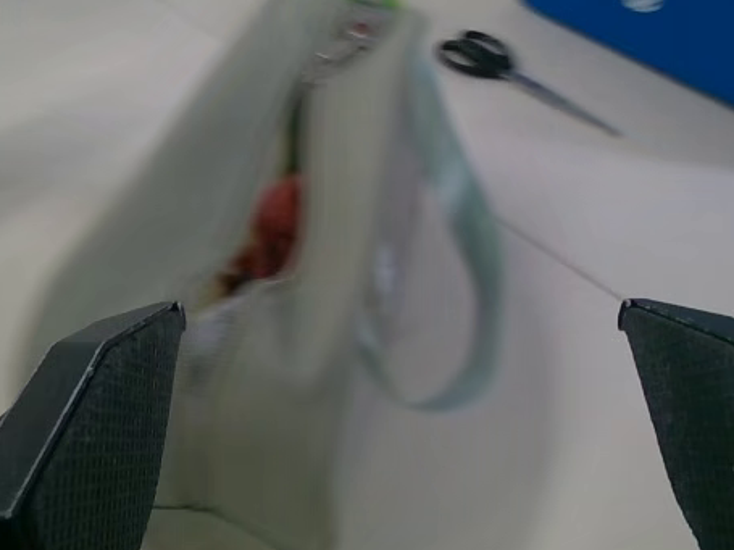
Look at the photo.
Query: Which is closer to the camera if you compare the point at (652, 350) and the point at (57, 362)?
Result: the point at (57, 362)
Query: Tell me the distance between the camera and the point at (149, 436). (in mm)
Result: 84mm
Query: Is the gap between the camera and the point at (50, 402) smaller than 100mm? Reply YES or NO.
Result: YES
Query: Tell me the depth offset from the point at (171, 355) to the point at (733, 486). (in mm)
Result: -22mm
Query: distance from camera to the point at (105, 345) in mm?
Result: 75mm
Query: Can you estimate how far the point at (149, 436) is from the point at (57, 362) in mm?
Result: 18mm
